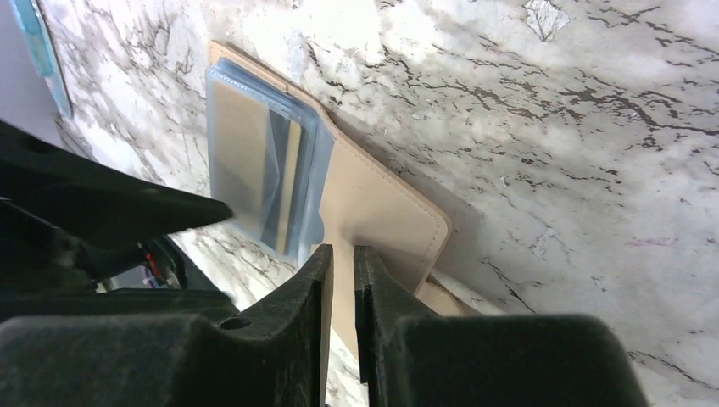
Depth of the card holder at <374, 204> from the viewer?
14.6 centimetres

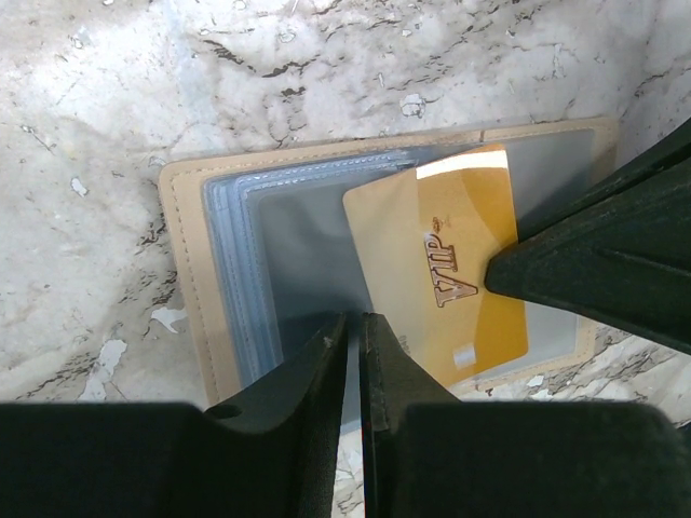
Depth of the tan card holder at <179, 248> from the viewer?
14.1 centimetres

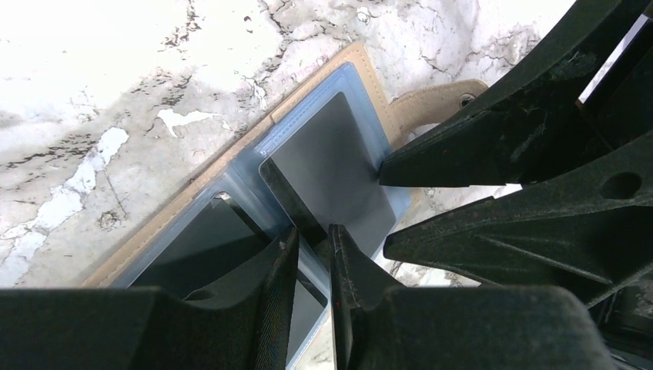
Depth of the tan card holder at <362, 65> from the viewer?
16.2 centimetres

